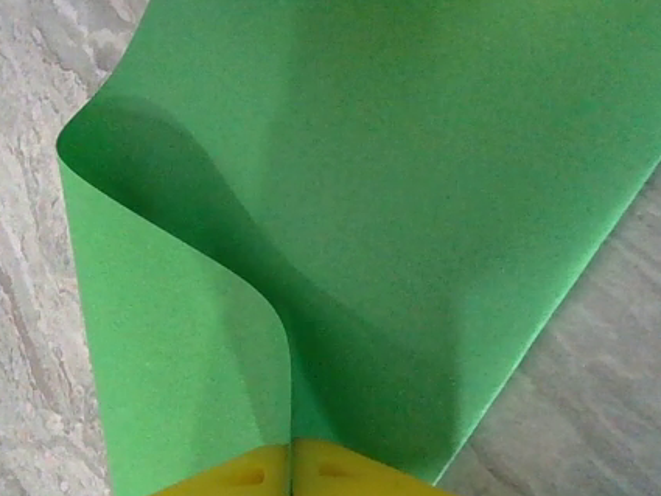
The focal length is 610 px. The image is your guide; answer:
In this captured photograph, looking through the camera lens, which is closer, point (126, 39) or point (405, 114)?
point (405, 114)

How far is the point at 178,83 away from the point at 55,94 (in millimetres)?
44

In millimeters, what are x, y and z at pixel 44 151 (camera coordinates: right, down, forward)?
(-72, -24, 147)

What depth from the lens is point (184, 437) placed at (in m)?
0.121

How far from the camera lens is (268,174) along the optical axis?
108 mm

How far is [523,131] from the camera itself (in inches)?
3.28

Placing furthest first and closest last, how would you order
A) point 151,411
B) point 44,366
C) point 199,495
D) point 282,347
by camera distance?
point 44,366, point 151,411, point 282,347, point 199,495

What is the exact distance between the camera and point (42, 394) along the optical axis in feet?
0.490

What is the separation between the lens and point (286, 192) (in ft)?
0.346

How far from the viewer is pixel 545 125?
3.22 inches

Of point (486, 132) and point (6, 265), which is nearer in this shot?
point (486, 132)

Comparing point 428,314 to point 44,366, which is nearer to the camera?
point 428,314

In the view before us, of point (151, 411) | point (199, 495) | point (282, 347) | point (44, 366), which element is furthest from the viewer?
point (44, 366)

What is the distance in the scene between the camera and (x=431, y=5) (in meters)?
0.089

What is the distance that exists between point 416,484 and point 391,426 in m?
0.019

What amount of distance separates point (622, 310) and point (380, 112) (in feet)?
0.144

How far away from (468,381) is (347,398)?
0.069 ft

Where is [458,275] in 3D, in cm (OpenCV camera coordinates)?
(1.8, 0.4, 8.9)

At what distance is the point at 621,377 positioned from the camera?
77 mm

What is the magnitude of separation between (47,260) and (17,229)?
17 mm

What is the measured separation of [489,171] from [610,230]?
1.7cm

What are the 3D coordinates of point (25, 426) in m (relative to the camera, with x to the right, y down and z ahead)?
(-0.081, 0.047, 0.154)

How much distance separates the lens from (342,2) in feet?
0.322
